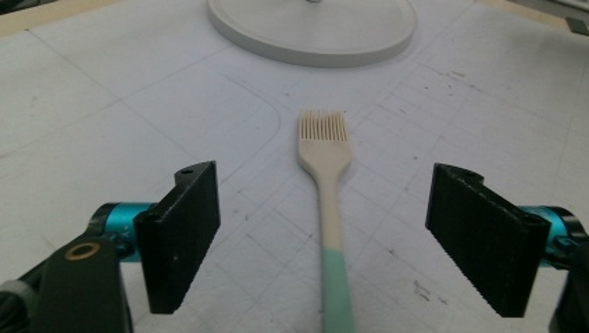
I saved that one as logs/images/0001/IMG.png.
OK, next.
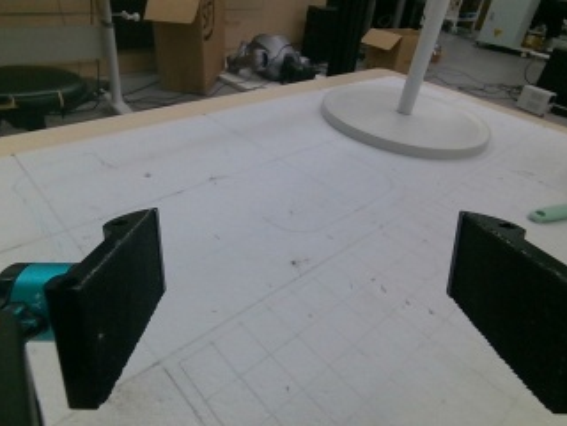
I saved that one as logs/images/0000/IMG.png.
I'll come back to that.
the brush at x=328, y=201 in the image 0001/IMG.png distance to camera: 16 centimeters
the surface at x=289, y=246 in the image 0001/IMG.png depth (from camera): 15 centimeters
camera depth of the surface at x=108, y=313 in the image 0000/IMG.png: 7 centimeters
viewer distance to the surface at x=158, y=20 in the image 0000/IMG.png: 201 centimeters
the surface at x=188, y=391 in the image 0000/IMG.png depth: 18 centimeters
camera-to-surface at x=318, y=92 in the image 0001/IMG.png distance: 23 centimeters
